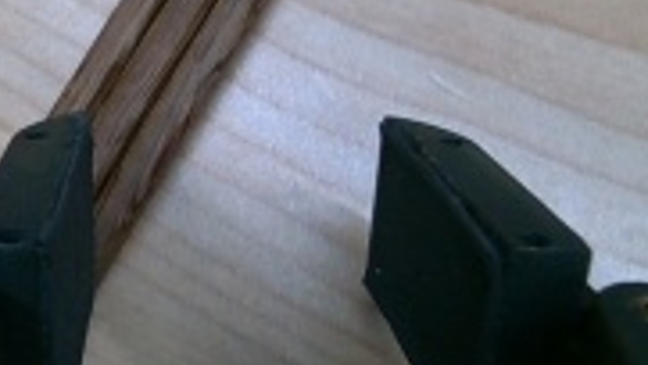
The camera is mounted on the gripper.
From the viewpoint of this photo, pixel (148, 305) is 112 mm away.
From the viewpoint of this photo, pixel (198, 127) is 122 mm away.
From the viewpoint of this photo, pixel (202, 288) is 114 mm away.
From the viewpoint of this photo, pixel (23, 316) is 68 mm away.
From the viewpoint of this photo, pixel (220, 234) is 117 mm away.
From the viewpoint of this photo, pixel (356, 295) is 116 mm away.
